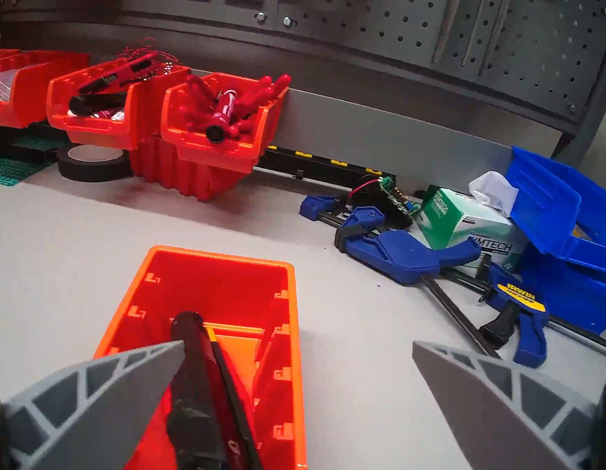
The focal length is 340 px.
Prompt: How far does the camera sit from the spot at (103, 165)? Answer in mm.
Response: Roughly 449 mm.

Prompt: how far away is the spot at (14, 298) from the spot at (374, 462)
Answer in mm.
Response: Roughly 313 mm.

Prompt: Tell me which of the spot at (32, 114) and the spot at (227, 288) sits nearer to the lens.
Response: The spot at (227, 288).

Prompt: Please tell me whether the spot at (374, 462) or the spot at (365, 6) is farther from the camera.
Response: The spot at (365, 6).

